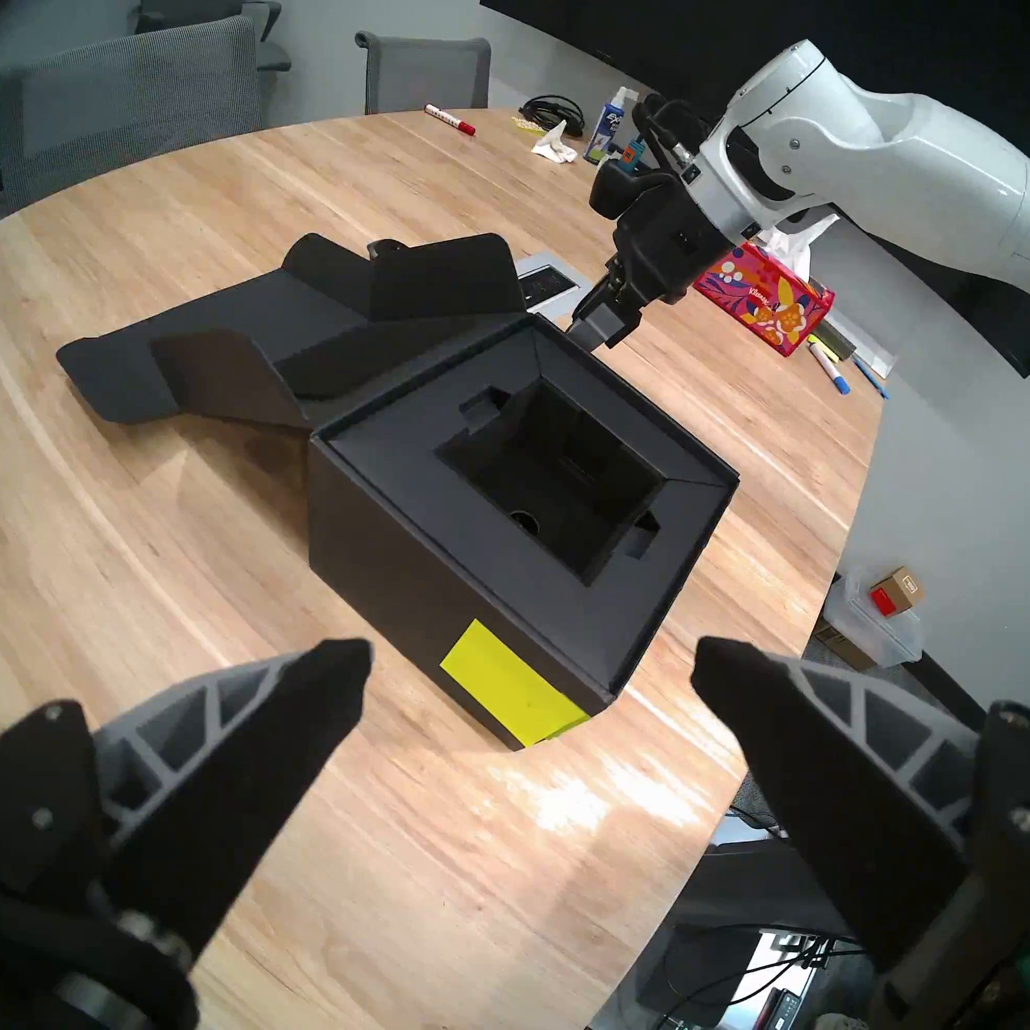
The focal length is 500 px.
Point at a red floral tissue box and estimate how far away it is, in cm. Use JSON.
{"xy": [747, 284], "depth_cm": 87.8}
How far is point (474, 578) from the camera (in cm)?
25.8
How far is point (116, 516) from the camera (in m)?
0.340
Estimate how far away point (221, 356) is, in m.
0.290
